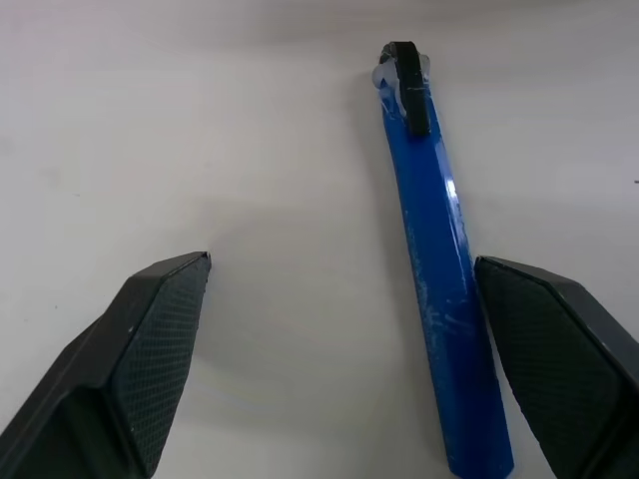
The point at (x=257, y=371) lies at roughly 4 in from the camera.
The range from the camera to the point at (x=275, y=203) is 4 in.
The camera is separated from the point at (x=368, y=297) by 4 in.
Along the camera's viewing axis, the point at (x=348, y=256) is 4 in out.
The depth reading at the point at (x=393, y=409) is 4 in.
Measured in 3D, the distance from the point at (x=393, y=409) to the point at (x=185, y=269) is 2 in.
